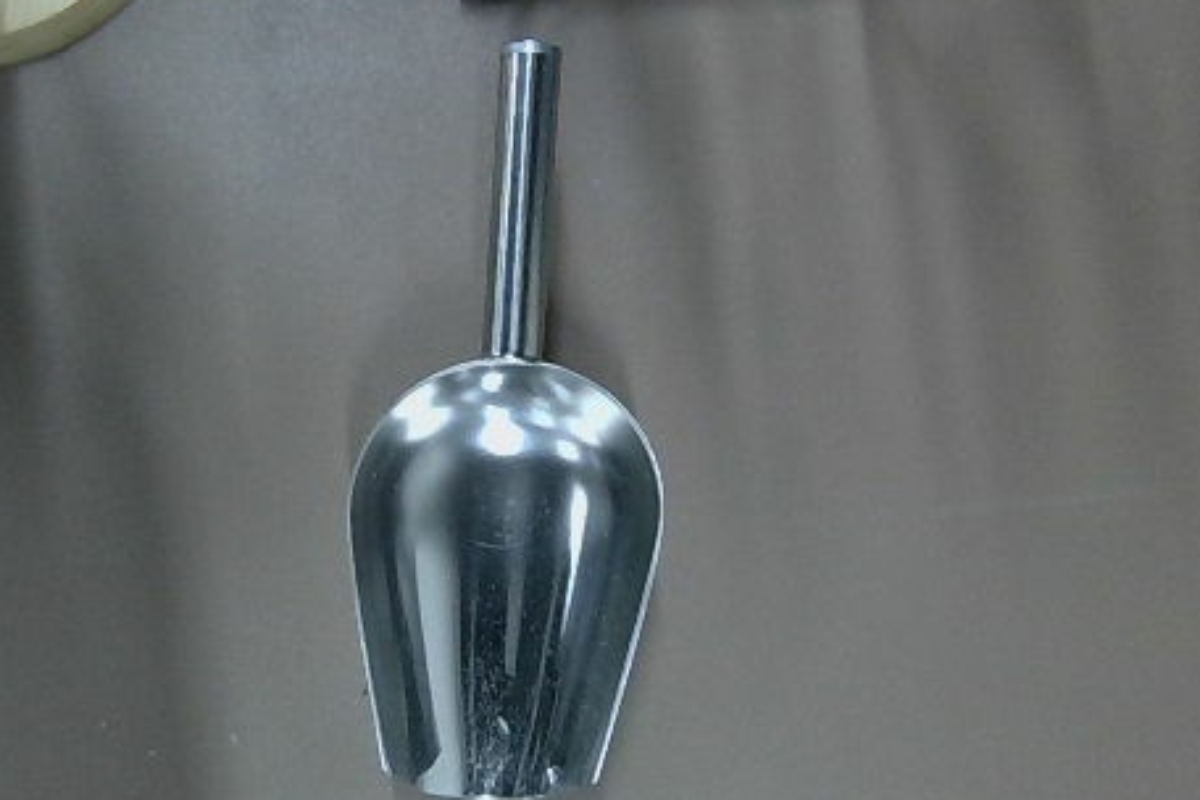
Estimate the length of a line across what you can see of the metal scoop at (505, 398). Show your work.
Physical size ~ 23.2 cm
Opposite edges: (505, 53), (505, 796)
Apparent size = 796 - 53 = 743 px
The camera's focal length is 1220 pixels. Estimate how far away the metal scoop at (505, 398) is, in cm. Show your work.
Depth = focal length * physical size / apparent size = 1220 * 23.2 / 743 = 38.1 cm
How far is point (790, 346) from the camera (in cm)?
41.8
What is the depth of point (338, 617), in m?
0.41
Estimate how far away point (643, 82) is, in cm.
41.7
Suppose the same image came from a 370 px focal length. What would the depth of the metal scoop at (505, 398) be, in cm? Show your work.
Depth = focal length * physical size / apparent size = 370 * 23.2 / 743 = 11.6 cm
